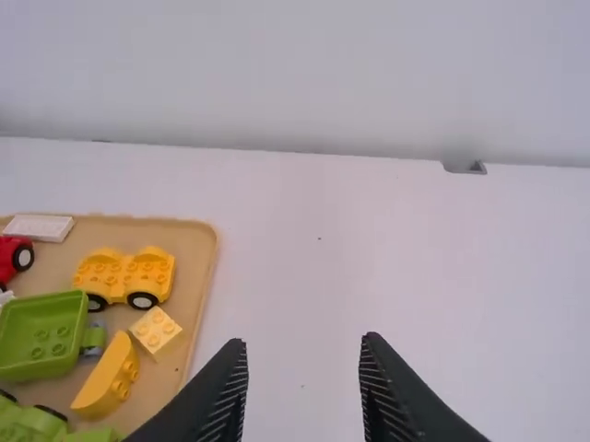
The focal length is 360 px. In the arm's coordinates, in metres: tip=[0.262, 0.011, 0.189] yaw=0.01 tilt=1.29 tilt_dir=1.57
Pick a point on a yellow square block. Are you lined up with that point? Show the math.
Yellow square block: pixel (155, 330)
Spot straight below the gripper: below the picture
Gap right in the picture ≈ -0.124 m
Gap up in the picture ≈ 0.125 m
Picture right, in the arm's axes = (cos(yaw), sin(yaw)) = (cos(0.01), sin(0.01)) = (1.000, 0.010)
Picture up, in the arm's axes = (-sin(yaw), cos(yaw)) = (-0.010, 1.000)
Move = gap right × picture right + gap up × picture up = -0.124 × (1.000, 0.010) + 0.125 × (-0.010, 1.000) = (-0.125, 0.124) m
Goal = tip + move = (0.262, 0.011) + (-0.125, 0.124) = (0.137, 0.135) m
Distance to move = √((-0.125)² + 0.124²) = 0.176 m
Lined up (within 0.02 m)? 0.176 ≥ 0.02, so no
